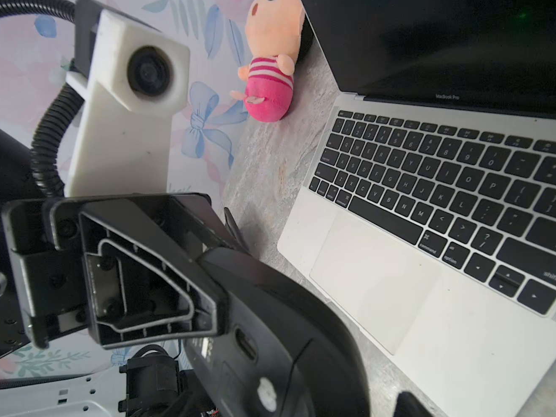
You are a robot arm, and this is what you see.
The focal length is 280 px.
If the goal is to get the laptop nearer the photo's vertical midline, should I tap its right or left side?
Right.

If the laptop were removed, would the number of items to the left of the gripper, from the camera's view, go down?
No.

